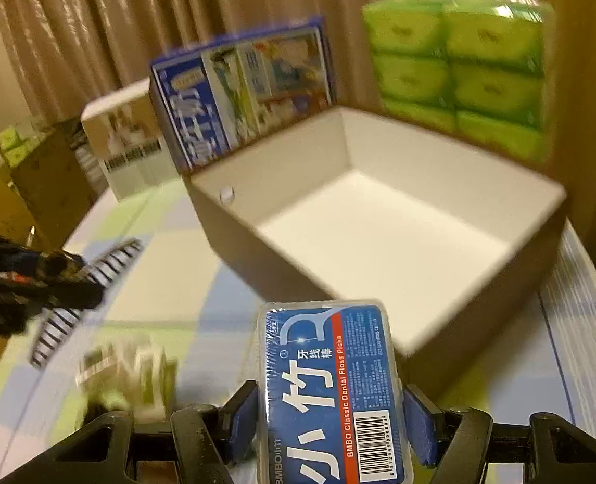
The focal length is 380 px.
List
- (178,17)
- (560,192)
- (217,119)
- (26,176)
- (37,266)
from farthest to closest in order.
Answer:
1. (178,17)
2. (26,176)
3. (217,119)
4. (560,192)
5. (37,266)

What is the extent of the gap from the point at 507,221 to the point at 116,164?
0.638 m

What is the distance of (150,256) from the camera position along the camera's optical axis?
1.775 ft

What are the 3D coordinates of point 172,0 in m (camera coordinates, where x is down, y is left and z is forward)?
(-0.966, 0.504, 1.265)

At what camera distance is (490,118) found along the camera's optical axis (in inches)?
18.89

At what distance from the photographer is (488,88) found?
0.452m

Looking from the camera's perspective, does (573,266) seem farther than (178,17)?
No

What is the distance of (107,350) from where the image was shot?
37.4 cm

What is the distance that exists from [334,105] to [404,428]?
485 mm

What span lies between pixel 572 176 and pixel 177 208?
81.9 cm

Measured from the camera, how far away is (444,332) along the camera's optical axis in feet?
0.713

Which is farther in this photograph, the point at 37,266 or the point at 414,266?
the point at 414,266

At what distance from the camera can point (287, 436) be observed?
0.377 feet

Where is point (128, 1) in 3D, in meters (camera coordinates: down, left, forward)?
(-1.024, 0.712, 1.282)

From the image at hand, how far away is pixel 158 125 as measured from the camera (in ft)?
2.099

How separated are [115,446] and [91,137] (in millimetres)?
679

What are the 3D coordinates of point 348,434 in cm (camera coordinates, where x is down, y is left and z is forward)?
(6.2, -1.6, 11.4)

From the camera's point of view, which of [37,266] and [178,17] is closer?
[37,266]

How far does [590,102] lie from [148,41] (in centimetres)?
157.7

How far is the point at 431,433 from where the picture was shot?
0.089 metres

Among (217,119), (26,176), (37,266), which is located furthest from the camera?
(26,176)

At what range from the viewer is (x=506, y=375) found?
0.288 metres

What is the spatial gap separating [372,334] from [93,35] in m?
1.787
